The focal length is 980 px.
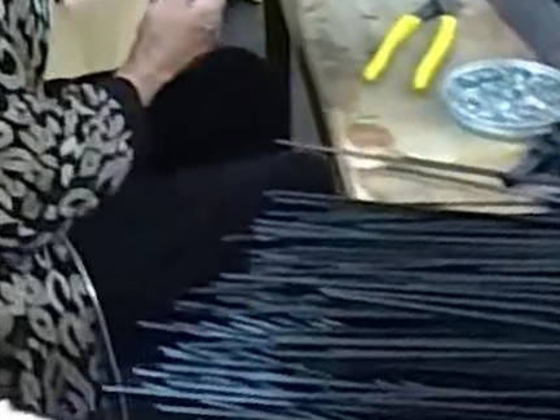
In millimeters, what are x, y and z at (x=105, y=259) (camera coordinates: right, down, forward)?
(-136, 38, 766)

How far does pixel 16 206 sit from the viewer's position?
66.8cm

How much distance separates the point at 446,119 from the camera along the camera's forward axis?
67.9cm

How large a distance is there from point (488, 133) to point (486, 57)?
9.5 centimetres

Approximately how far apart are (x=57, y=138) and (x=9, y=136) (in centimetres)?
4.8

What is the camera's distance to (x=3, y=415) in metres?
0.376

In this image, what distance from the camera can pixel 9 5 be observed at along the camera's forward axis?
665 millimetres

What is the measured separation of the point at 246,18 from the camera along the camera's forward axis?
8.004ft

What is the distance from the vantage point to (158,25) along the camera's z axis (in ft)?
2.850

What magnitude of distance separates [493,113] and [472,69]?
48 mm

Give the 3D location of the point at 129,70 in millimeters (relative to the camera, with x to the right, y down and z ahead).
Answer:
(-126, -118, 817)

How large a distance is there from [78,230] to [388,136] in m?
0.259

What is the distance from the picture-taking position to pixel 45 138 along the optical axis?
2.221 feet

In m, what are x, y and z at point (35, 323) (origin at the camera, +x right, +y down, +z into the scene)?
(-0.181, 0.084, 0.728)

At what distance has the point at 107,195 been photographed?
0.770 metres

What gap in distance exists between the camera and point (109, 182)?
30.01 inches

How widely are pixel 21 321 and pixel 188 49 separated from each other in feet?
0.906
